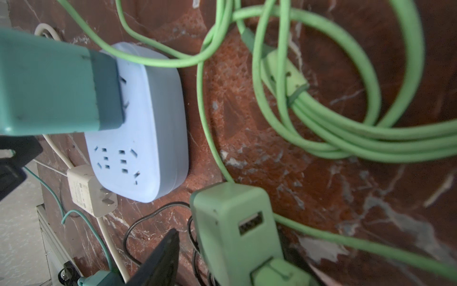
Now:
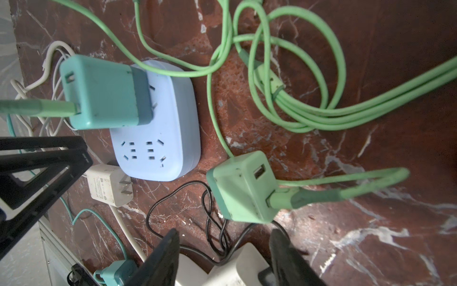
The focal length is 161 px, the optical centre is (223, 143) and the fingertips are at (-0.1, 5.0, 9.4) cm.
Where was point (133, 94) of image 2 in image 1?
[92, 88]
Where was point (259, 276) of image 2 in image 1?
out of view
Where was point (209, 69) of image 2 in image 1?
[197, 57]
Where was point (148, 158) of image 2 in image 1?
[121, 170]
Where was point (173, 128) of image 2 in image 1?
[147, 137]
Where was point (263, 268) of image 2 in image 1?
out of view
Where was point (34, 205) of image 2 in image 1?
out of view
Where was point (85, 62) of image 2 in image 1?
[4, 37]
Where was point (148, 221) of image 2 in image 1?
[132, 236]
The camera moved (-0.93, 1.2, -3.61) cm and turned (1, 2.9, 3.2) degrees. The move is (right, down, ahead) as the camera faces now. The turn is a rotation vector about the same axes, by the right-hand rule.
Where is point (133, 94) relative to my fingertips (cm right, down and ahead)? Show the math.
Match in image 1: (92, 88)
Lens distortion: small
Corrected for the turn = (92, 88) rotated by (-1, -2.9, -3.2) degrees = (76, 97)
Parallax in x = 76 - 133 = -57 px
Pixels from centre = 76 - 223 = -147 px
Depth = (focal length × move right - pixels from centre × move ahead) / parallax = (161 × (-0.93) - (-147) × (-3.61)) / (-57) = (-149.73 - 530.67) / (-57) = -680.4 / (-57) = 11.9 cm
Right of the camera ≈ -6.6 cm
Down from the camera ≈ -3.4 cm
Offset = (right, down, depth) - fingertips = (-6.6, -3.4, 11.9) - (-0.1, 5.0, 9.4) = (-6.5, -8.4, 2.5) cm
Between the fingers? no
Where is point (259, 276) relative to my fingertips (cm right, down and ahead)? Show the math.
Match in image 1: out of view, so can't triangulate
Depth by eye ≈ 12.6 cm
Right of the camera ≈ 2.9 cm
Down from the camera ≈ 9.7 cm
Offset = (right, down, depth) - fingertips = (2.9, 9.7, 12.6) - (-0.1, 5.0, 9.4) = (3.0, 4.7, 3.2) cm
Between the fingers? no
